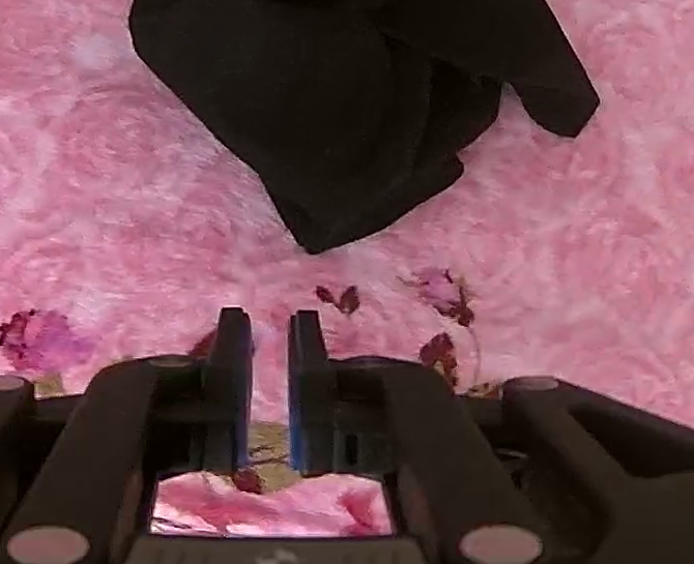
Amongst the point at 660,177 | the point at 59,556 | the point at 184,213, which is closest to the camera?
the point at 59,556

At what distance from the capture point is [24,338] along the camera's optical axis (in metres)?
0.466

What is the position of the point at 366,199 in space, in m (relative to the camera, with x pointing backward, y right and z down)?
(-0.480, 0.012, -0.051)

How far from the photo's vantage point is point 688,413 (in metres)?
0.519

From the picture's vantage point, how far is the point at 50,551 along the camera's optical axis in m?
0.064

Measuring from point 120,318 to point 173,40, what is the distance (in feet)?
0.606

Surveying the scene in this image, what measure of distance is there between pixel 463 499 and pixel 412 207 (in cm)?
46.2

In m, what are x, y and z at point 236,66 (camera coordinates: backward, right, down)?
(-0.461, -0.068, -0.133)

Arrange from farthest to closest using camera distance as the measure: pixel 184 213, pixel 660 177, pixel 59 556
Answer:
pixel 660 177
pixel 184 213
pixel 59 556

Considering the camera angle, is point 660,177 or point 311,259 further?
point 660,177

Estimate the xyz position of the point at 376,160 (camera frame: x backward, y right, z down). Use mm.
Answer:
(-471, 18, -74)

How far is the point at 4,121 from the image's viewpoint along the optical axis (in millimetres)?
525

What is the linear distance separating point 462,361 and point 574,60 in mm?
275

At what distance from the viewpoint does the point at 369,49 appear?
1.579 feet

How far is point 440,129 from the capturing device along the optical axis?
535mm

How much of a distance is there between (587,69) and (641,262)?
7.55 inches

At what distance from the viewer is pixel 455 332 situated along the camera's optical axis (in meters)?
0.520

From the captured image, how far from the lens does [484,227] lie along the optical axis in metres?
0.560

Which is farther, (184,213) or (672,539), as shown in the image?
(184,213)

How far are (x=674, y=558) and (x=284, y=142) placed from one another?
42.5 cm

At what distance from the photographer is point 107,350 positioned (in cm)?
47.3

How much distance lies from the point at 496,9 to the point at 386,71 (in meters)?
0.141
